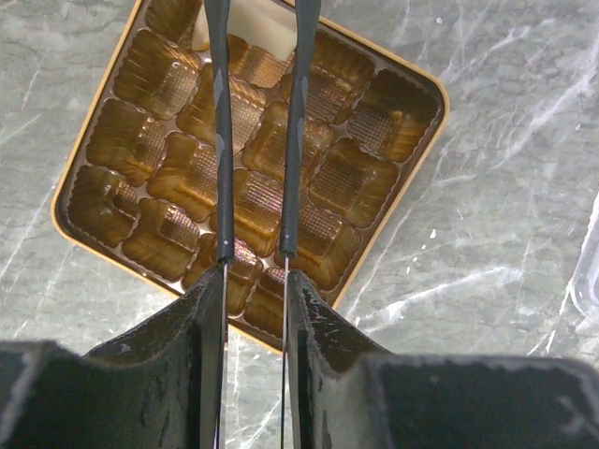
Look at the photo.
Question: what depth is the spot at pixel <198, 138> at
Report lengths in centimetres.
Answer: Approximately 23.5 cm.

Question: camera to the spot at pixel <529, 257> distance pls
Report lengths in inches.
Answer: 11.3 in.

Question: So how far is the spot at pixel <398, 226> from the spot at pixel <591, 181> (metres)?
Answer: Roughly 0.130 m in a straight line.

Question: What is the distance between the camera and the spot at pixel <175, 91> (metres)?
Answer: Roughly 0.257 m.

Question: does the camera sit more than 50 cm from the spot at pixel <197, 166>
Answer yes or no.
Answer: No

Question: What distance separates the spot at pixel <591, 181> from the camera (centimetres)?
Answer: That's 28.0 cm.

